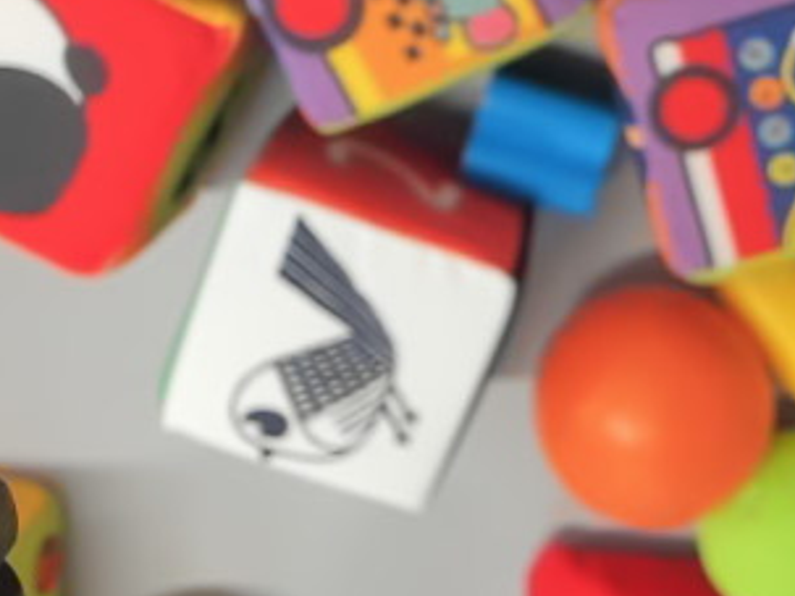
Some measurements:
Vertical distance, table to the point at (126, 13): 7.8 cm
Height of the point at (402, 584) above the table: 0.0 cm
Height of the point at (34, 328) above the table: 0.0 cm
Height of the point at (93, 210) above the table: 8.1 cm
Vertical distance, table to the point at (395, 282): 7.6 cm
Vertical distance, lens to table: 39.9 cm
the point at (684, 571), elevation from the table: 1.5 cm
